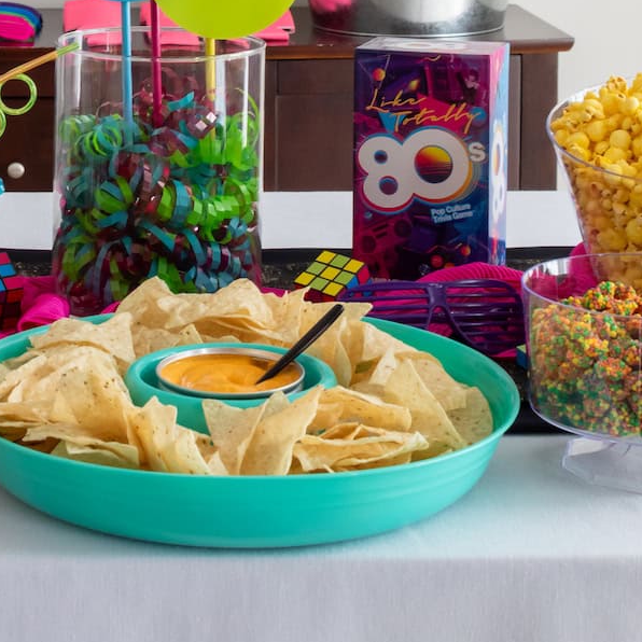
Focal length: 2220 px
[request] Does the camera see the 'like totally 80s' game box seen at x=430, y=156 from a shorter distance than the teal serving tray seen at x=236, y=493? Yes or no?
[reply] no
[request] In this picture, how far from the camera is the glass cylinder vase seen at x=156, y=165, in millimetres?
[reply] The glass cylinder vase seen at x=156, y=165 sits about 1671 millimetres away.
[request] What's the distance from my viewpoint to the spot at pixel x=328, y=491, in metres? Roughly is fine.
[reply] It's about 1.35 metres away.
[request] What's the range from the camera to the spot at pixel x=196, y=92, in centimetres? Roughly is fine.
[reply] Maybe 170 centimetres.
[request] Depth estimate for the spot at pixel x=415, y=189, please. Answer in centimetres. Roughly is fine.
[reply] 178 centimetres, roughly.
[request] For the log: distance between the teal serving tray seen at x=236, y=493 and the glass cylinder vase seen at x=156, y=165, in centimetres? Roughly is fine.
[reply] Looks like 37 centimetres.
